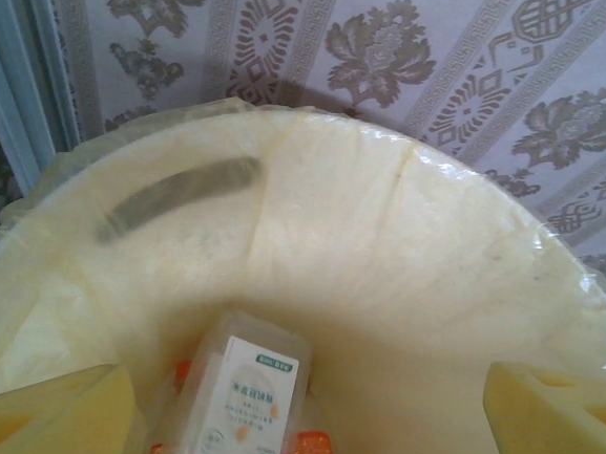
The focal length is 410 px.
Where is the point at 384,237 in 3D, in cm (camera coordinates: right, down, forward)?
(5.1, 0.7, 25.6)

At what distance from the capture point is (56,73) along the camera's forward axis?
0.926 feet

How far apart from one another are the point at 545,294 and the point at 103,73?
0.31m

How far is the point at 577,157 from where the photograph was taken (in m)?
0.29

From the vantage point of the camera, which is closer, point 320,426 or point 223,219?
point 223,219

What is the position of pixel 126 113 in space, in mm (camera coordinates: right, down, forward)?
(-136, -87, 313)

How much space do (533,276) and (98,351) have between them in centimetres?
22.9

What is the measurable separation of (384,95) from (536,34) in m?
0.09

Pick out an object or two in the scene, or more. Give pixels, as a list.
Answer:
- white-labelled bottle (243,408)

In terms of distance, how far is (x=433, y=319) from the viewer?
27.4 cm

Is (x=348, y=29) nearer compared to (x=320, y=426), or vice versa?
(x=348, y=29)

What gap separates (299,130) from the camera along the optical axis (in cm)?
19.7

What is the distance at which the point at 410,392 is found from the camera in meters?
0.30

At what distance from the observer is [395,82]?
0.864 ft

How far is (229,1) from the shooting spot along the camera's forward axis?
0.770ft

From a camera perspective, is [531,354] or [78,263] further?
[531,354]

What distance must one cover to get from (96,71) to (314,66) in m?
0.15

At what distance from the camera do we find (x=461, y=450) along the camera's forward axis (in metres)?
0.27
